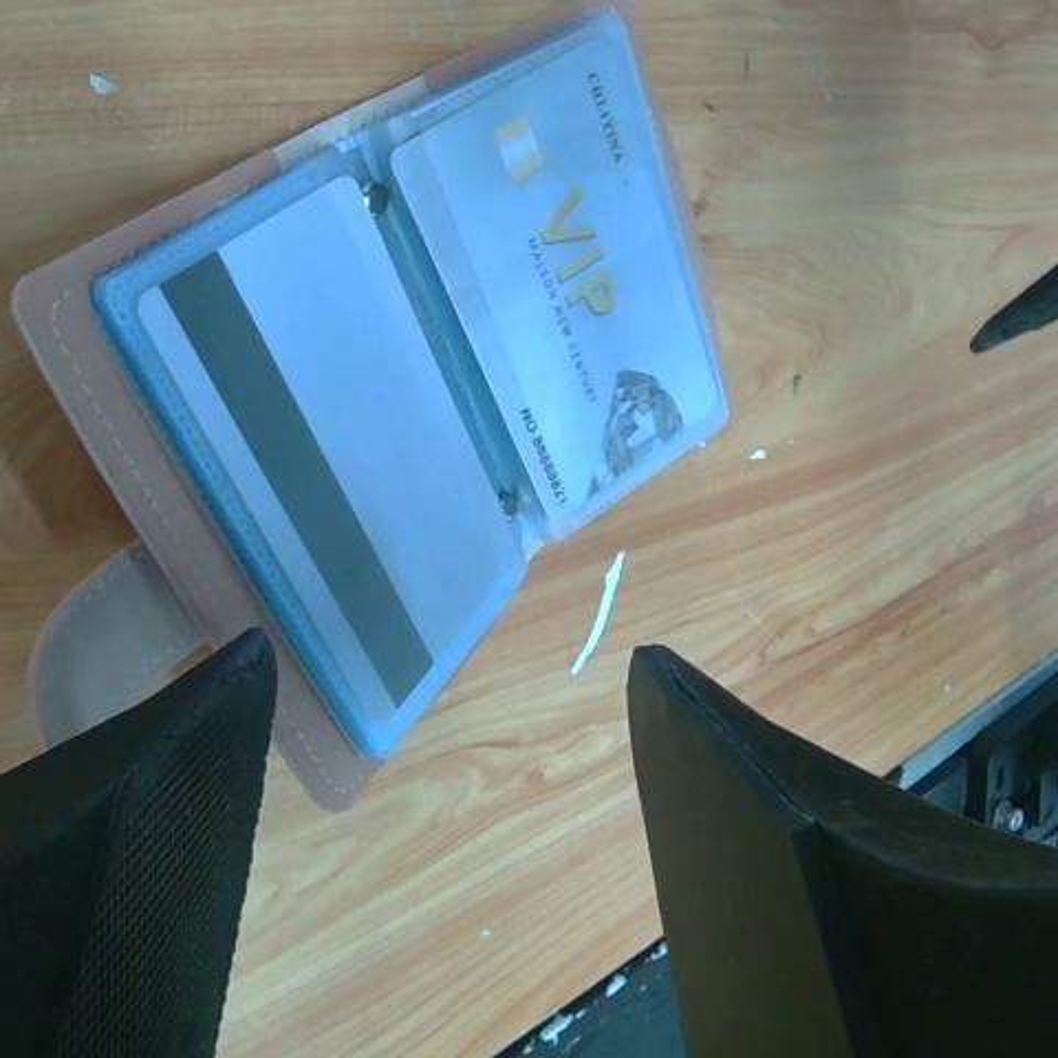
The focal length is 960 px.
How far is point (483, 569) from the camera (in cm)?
19.4
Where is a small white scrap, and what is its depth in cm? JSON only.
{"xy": [613, 578], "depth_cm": 24.6}
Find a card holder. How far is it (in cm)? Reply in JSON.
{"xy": [384, 340], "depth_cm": 17.3}
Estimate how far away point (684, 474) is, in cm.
25.5
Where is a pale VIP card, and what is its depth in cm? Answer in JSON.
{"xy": [534, 181], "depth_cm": 18.9}
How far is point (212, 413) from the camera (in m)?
0.146
